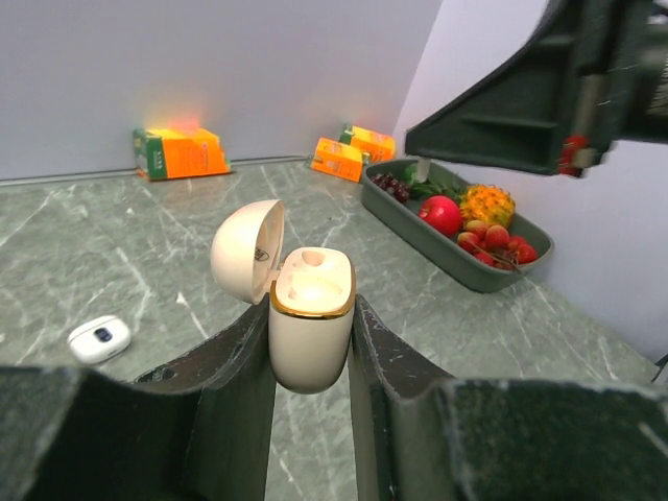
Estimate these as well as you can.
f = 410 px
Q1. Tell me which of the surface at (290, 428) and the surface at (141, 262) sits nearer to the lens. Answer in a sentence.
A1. The surface at (290, 428) sits closer.

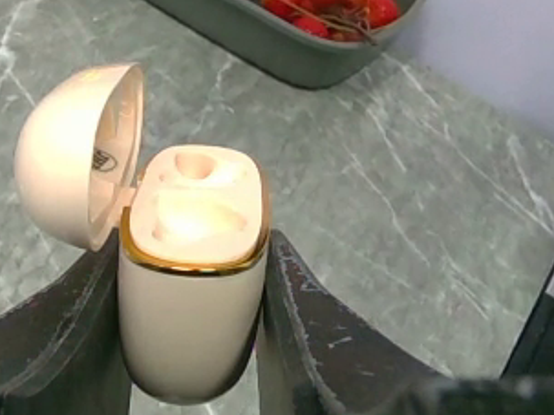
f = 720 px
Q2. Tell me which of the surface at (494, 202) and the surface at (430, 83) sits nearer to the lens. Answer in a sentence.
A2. The surface at (494, 202) sits closer.

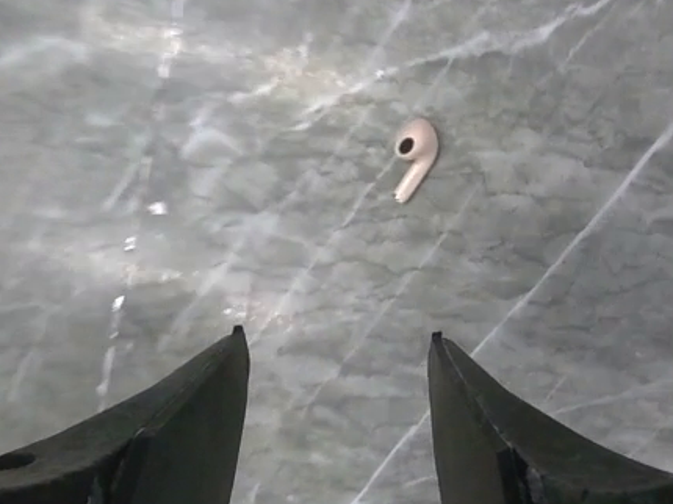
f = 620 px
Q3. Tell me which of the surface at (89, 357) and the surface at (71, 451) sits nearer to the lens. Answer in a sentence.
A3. The surface at (71, 451) sits closer.

